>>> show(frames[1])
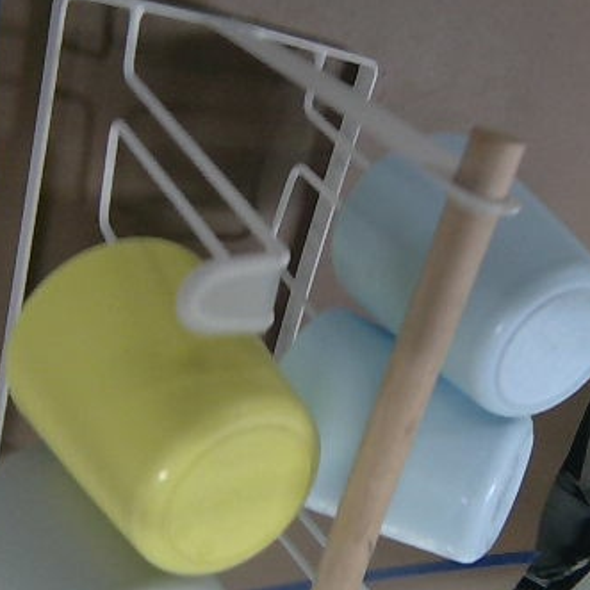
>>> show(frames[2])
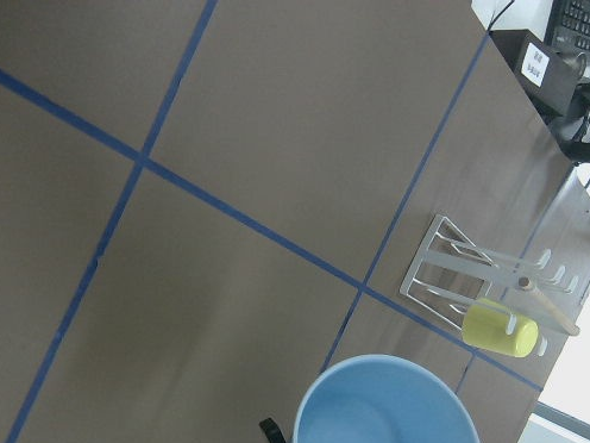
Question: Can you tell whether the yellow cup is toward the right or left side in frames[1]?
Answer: left

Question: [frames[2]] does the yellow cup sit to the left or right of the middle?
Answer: right

